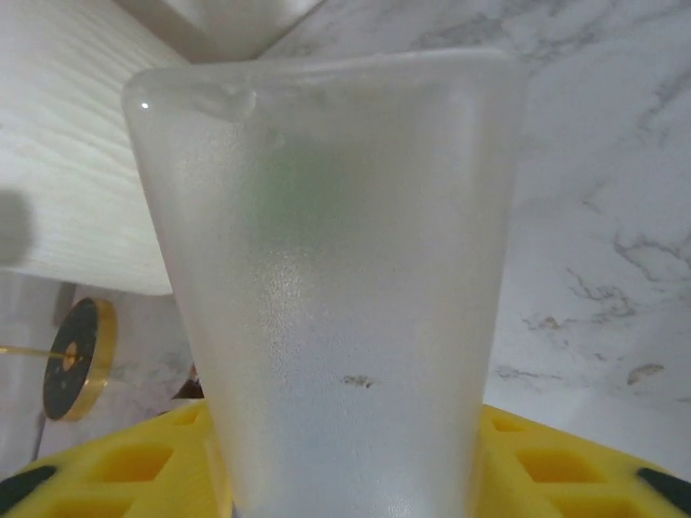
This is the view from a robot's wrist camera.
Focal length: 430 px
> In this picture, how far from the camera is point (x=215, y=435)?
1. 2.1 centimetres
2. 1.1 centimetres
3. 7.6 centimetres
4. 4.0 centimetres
3. 7.6 centimetres
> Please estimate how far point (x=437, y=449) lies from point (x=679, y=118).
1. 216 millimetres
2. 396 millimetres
1. 216 millimetres
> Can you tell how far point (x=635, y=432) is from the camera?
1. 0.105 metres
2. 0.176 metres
2. 0.176 metres
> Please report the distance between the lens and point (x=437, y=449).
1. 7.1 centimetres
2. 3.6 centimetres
1. 7.1 centimetres
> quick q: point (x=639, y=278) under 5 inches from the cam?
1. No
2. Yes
1. No
